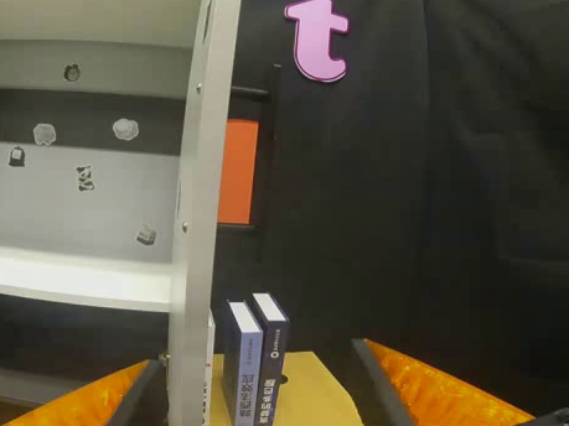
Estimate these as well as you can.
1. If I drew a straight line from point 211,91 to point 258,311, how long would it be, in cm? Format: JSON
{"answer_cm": 60.7}
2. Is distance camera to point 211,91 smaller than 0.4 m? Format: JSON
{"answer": true}
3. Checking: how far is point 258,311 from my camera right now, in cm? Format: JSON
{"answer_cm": 75.1}
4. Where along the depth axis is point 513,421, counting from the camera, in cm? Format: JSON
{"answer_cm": 8.1}
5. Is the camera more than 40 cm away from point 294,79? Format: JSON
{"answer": true}
